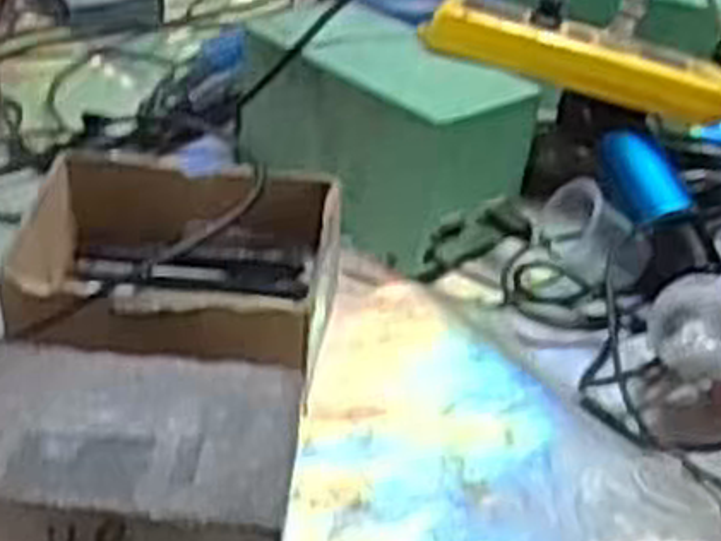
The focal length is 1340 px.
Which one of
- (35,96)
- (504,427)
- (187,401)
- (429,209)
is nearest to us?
(187,401)

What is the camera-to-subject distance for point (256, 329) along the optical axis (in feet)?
2.10

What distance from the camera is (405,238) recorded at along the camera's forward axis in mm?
770

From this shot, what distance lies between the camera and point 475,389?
695 mm

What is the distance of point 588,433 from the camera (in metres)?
0.67

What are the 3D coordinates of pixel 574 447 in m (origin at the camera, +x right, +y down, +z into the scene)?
(0.104, 0.086, 0.660)

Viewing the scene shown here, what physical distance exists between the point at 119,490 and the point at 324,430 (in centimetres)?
14.3

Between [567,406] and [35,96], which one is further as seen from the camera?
[35,96]

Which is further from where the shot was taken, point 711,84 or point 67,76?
point 67,76

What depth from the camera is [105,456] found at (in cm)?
56.0

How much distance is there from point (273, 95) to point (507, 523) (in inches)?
12.32

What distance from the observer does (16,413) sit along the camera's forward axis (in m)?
0.57

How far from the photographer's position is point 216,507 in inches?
21.62

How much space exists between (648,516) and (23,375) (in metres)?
0.29

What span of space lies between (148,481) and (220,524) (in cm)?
3.6

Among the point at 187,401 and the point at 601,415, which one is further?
the point at 601,415

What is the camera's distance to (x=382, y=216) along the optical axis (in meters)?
0.78

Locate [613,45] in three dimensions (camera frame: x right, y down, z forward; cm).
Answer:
(14.9, -13.2, 80.0)

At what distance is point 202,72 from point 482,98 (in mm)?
215

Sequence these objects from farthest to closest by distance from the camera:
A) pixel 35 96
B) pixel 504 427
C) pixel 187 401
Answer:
pixel 35 96, pixel 504 427, pixel 187 401

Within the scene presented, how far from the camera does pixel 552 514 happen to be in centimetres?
62.4

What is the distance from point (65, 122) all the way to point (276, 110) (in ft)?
0.55

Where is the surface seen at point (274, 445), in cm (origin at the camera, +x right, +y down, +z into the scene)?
(-3.7, 7.6, 57.9)
